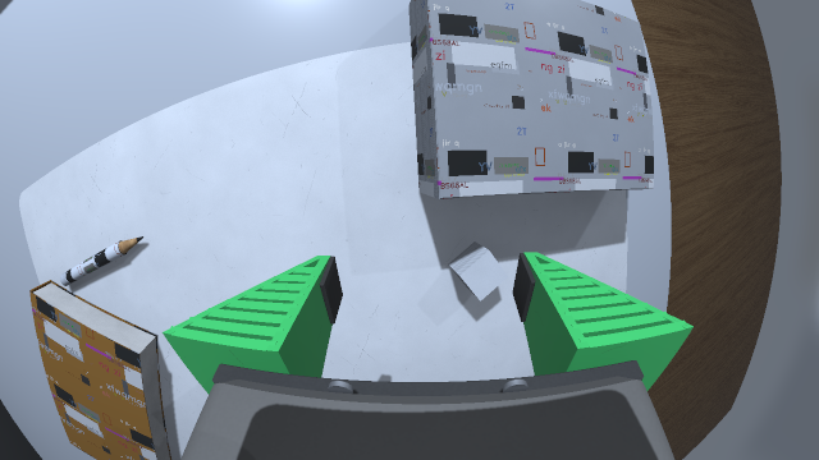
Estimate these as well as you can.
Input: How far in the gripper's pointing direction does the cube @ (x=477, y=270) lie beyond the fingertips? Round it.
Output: 8cm
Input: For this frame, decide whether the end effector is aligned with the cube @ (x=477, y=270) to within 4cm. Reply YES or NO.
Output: NO
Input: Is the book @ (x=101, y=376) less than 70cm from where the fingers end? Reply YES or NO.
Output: YES
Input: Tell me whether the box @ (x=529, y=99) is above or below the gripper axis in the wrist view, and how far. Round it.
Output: up by 5cm
